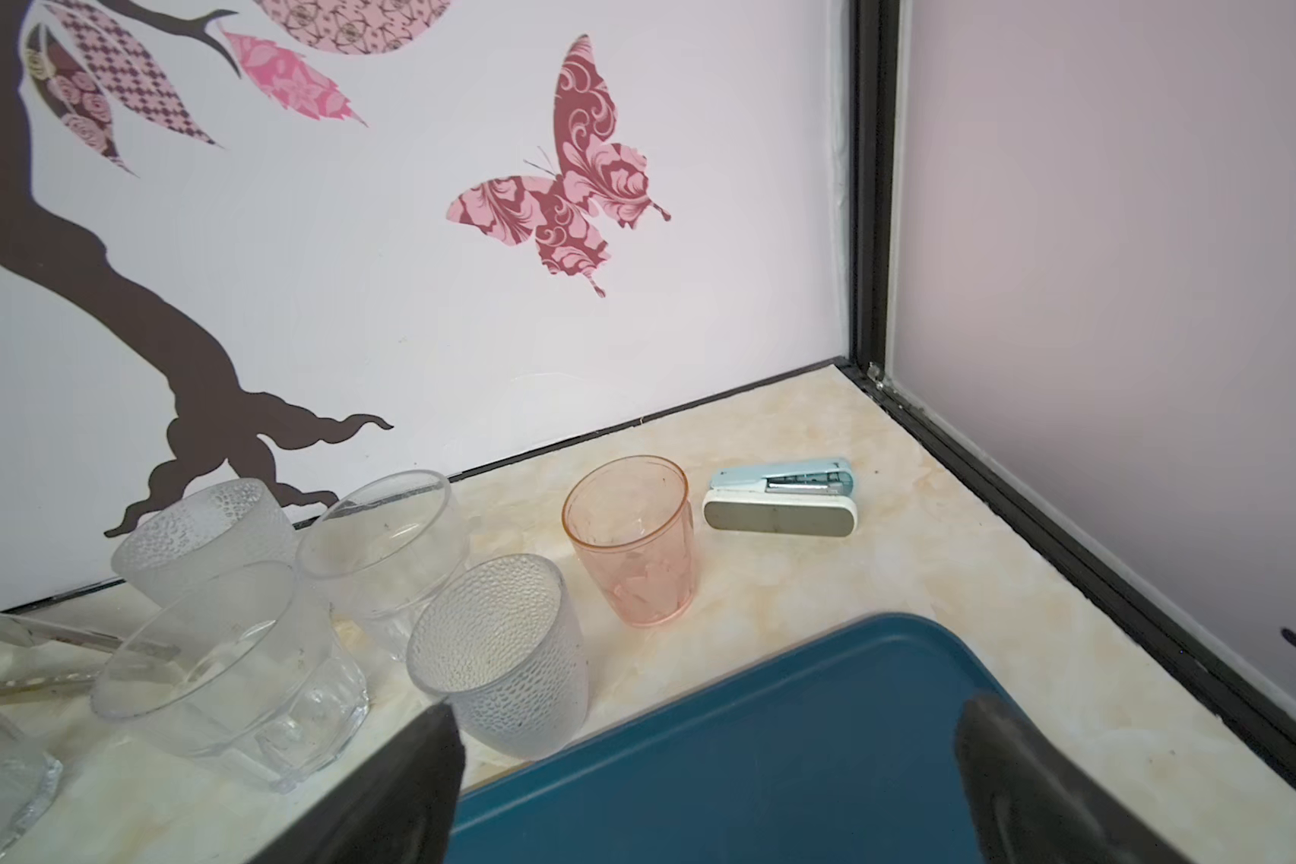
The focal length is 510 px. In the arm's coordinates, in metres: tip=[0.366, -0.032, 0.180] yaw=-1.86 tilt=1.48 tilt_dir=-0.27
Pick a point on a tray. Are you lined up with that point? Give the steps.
Tray: pixel (751, 791)
Spot straight below the gripper: below the image
Gap right in the image: about -0.014 m
Gap up in the image: about 0.070 m
Image right, in the arm's axes = (cos(yaw), sin(yaw)) = (cos(-1.86), sin(-1.86)) = (-0.285, -0.958)
Image up, in the arm's axes = (-sin(yaw), cos(yaw)) = (0.958, -0.285)
Move = gap right * image right + gap up * image up = -0.014 * (-0.285, -0.958) + 0.070 * (0.958, -0.285) = (0.071, -0.007) m
New position = tip + move = (0.366, -0.032) + (0.071, -0.007) = (0.437, -0.039) m
Distance to move = sqrt(0.071^2 + (-0.007)^2) = 0.071 m
Lined up (within 0.02 m)? 0.071 >= 0.02, so no
